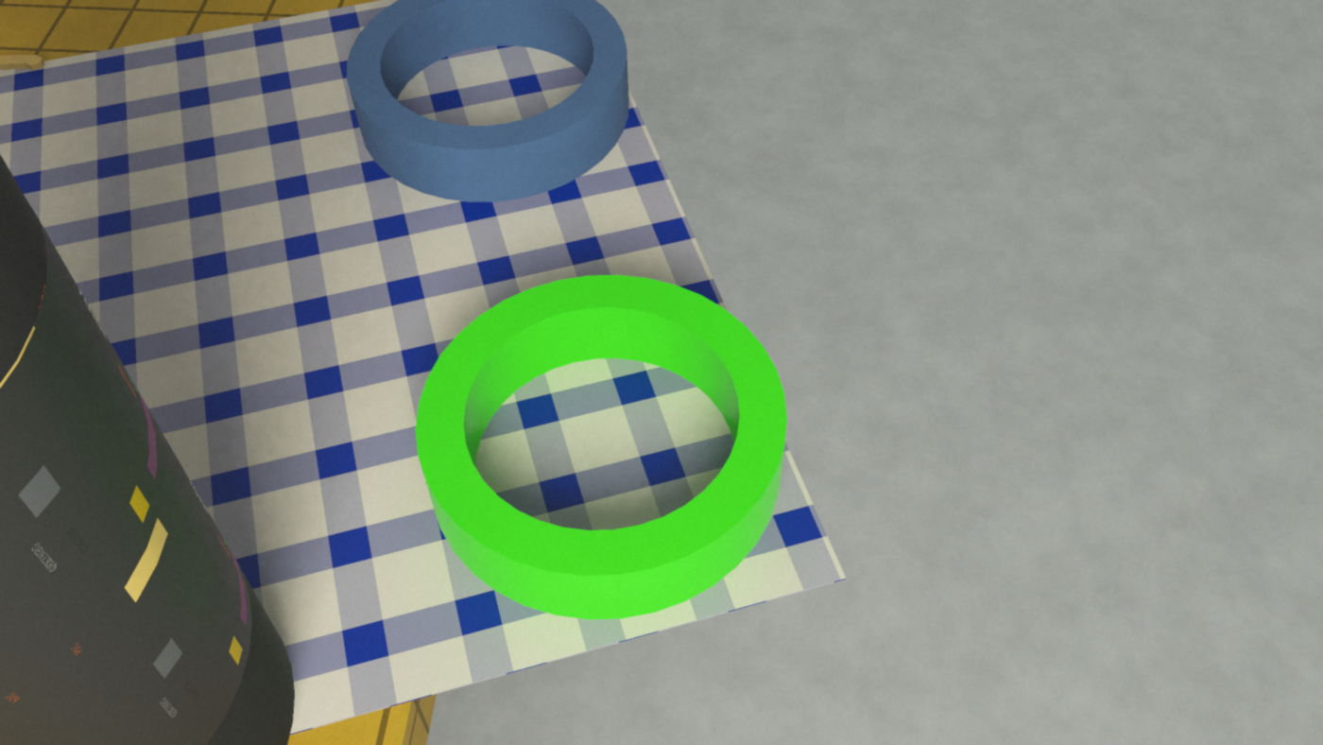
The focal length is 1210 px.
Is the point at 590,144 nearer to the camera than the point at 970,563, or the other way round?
The point at 590,144.
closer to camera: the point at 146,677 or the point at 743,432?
The point at 146,677, it seems.
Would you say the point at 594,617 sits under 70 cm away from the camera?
Yes.
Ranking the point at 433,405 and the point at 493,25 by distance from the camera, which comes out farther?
Looks like the point at 493,25.
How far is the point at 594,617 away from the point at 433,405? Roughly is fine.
That's roughly 7 cm.
